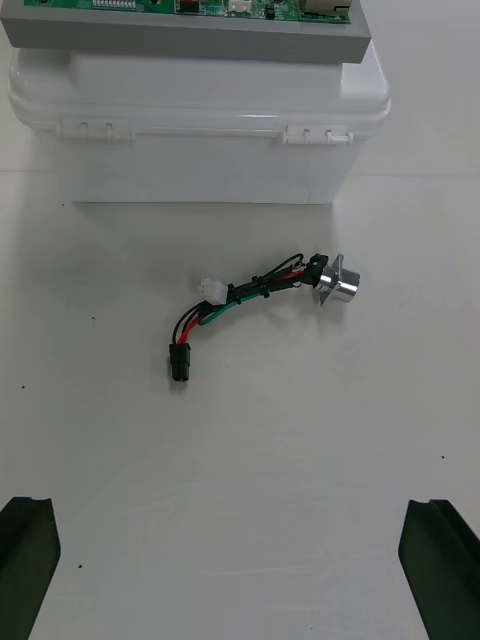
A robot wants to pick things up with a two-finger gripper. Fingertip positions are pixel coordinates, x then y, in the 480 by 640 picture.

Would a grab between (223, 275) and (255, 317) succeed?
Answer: Yes

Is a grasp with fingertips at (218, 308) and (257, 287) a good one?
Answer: No

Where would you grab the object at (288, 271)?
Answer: [[234, 272], [259, 316]]

